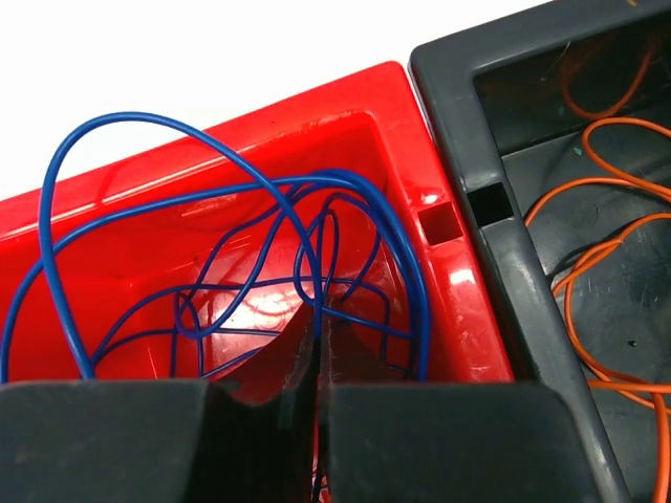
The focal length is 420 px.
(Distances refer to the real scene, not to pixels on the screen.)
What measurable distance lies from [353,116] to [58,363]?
10.7 cm

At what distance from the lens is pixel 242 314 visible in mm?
156

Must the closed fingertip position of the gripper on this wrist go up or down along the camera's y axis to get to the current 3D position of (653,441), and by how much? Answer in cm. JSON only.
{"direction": "down", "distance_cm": 4.5}

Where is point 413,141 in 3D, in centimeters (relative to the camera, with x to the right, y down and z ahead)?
(1.5, -2.1, 7.9)

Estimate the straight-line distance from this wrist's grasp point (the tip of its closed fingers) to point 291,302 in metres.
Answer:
0.014

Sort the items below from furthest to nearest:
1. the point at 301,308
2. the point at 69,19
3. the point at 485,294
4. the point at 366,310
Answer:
the point at 69,19, the point at 366,310, the point at 301,308, the point at 485,294

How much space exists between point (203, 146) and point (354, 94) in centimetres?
3.3

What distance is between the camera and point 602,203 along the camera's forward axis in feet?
0.487

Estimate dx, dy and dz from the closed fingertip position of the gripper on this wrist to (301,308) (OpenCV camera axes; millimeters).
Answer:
(-6, -2, -19)

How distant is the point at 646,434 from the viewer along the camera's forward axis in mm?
141

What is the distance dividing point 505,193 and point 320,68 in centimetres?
11.4

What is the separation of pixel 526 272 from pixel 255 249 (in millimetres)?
104

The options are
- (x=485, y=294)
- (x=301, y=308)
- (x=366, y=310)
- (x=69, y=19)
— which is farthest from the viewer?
(x=69, y=19)

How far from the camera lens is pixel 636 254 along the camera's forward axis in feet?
0.478

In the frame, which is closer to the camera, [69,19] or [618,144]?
[618,144]

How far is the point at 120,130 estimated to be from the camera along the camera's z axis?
6.63 inches

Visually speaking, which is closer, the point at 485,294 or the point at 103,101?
the point at 485,294

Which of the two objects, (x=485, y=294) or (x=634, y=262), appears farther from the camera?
(x=634, y=262)

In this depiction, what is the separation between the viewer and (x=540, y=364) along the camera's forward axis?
0.241 ft

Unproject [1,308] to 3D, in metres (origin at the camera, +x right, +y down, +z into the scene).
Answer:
(-0.085, 0.014, 0.103)

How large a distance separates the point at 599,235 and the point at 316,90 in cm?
12.1

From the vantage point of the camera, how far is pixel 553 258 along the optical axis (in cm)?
14.8

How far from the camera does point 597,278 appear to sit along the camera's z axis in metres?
0.146

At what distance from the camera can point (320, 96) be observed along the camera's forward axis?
0.082 m

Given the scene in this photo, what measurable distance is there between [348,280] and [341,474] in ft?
0.397

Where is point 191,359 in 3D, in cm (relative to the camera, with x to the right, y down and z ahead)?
(-5.5, 4.0, 15.7)

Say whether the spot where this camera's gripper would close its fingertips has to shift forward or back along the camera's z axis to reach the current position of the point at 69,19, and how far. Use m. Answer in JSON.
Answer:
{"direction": "forward", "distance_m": 0.025}
